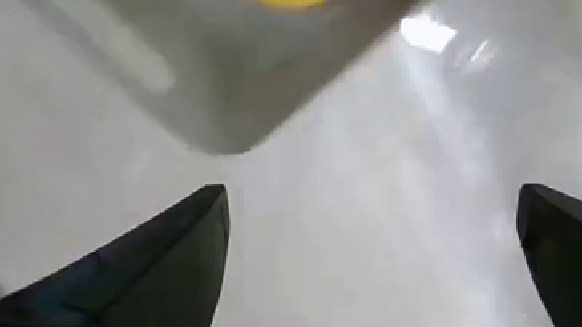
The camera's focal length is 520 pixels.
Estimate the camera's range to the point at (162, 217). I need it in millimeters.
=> 92 millimeters.
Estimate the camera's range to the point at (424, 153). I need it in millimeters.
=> 283 millimeters.
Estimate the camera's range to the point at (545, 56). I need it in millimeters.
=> 243 millimeters.
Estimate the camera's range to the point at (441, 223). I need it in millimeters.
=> 305 millimeters.
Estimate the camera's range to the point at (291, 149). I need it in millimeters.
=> 298 millimeters.
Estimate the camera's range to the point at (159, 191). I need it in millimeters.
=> 332 millimeters.
